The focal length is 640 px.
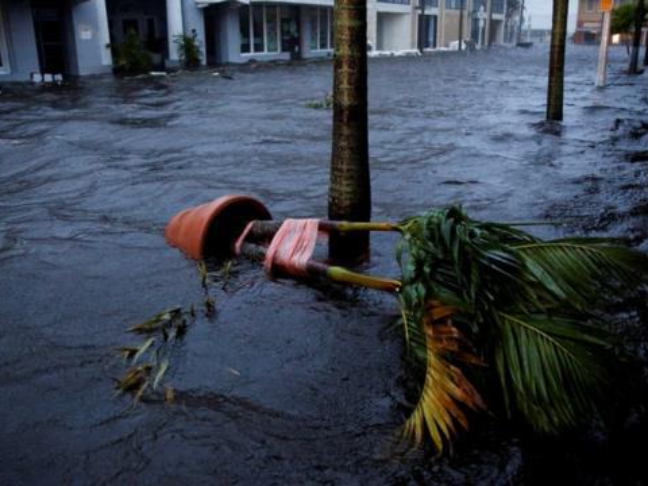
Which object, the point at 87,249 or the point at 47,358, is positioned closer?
the point at 47,358

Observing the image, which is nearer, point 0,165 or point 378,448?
point 378,448

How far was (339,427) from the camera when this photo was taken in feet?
10.5

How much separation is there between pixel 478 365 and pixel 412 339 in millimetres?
428

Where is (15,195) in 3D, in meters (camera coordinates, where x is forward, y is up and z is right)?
(8.05, 0.60, -3.84)

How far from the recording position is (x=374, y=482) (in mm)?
2795

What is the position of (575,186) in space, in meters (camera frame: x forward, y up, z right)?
(8.04, 0.71, 3.20)

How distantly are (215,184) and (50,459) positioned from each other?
5.81 metres

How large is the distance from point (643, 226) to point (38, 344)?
5.42 meters

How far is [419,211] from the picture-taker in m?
7.13

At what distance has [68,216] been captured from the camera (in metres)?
7.14

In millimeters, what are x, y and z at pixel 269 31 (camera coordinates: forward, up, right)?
(37107, 12244, -3160)

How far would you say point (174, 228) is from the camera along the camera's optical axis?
5.98m

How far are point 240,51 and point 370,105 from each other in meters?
19.8

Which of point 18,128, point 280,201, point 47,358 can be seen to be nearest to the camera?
point 47,358

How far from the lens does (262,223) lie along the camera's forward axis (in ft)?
17.7

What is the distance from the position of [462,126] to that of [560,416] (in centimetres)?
1128

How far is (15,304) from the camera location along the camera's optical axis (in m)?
4.77

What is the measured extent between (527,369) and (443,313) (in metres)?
0.46

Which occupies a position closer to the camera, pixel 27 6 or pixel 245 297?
pixel 245 297

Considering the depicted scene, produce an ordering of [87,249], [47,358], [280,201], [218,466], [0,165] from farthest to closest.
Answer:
[0,165], [280,201], [87,249], [47,358], [218,466]

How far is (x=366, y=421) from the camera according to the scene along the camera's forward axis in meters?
3.23

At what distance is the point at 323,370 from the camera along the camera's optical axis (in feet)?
12.3
